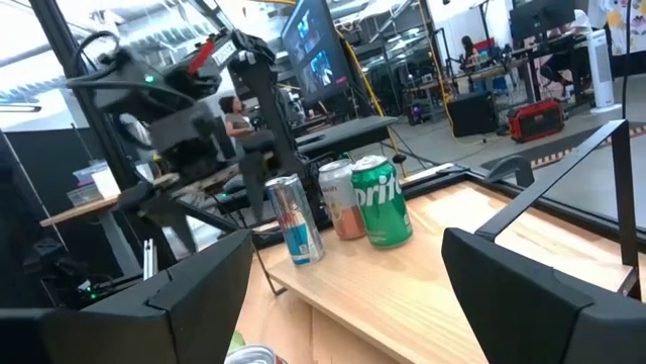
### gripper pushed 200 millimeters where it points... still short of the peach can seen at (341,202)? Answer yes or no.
Yes.

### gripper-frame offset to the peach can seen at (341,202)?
Right by 22 millimeters / down by 155 millimeters / forward by 380 millimeters.

